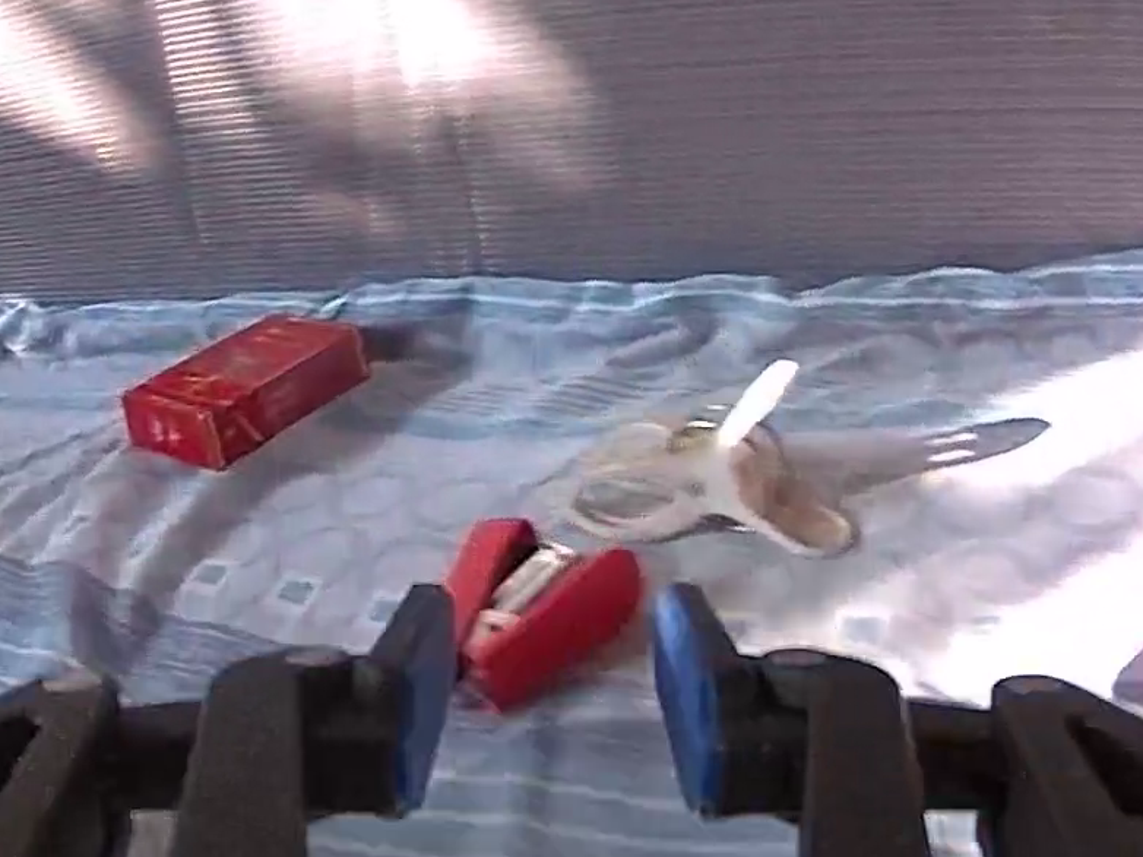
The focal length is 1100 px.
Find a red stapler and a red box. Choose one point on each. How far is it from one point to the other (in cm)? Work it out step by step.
Red stapler: pixel (537, 606), depth ≈ 27.4 cm
Red box: pixel (219, 401), depth ≈ 39.6 cm
Difference in the image plane ≈ 12.8 cm
Depth difference = 39.6 - 27.4 = 12.2 cm
Total distance = √(difference in the image plane² + depth difference²) = √(12.8² + 12.2²) = 17.7 cm
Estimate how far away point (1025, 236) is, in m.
0.391
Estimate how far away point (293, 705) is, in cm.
8.7
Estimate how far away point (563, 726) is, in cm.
26.1
